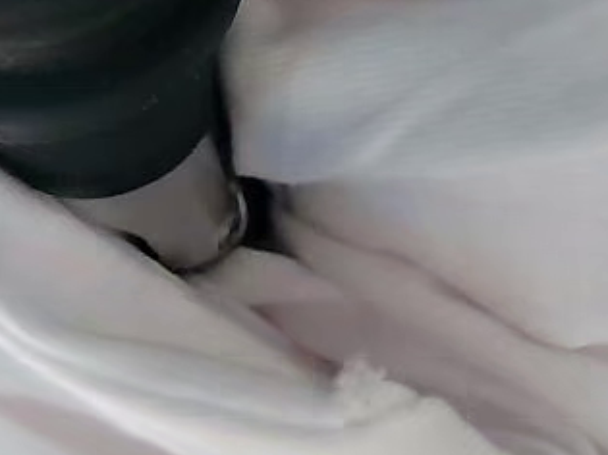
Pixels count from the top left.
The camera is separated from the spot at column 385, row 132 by 0.077m.
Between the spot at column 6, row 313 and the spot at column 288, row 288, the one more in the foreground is the spot at column 6, row 313.
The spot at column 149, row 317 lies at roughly 0.073m from the camera.
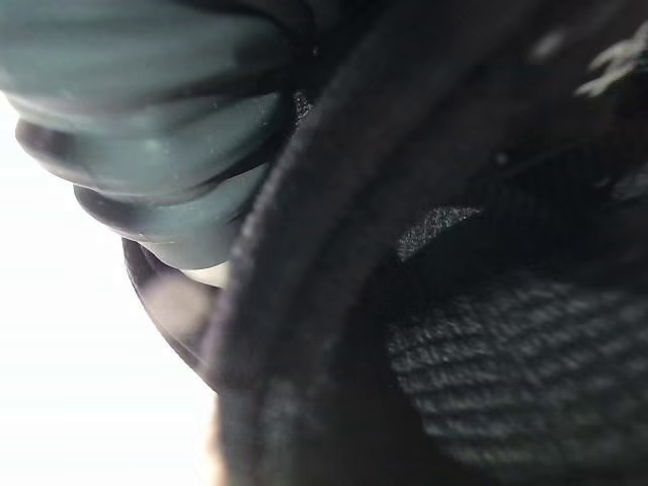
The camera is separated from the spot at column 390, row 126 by 0.073m.
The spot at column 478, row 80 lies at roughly 0.075m from the camera.
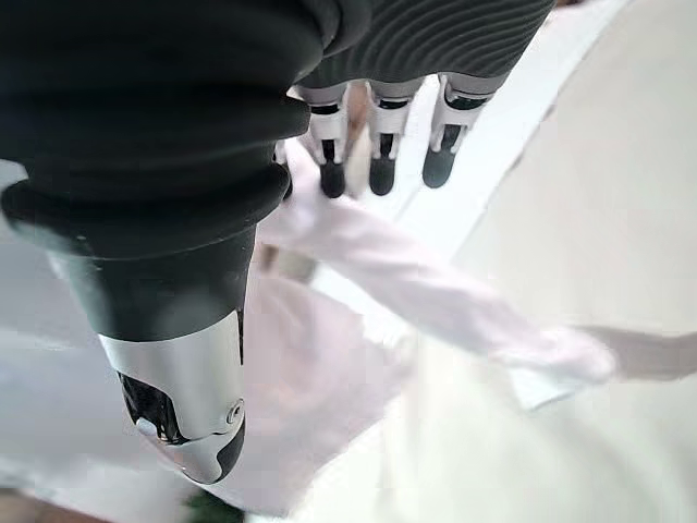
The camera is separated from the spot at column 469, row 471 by 0.400m.
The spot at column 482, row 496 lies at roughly 0.378m from the camera.
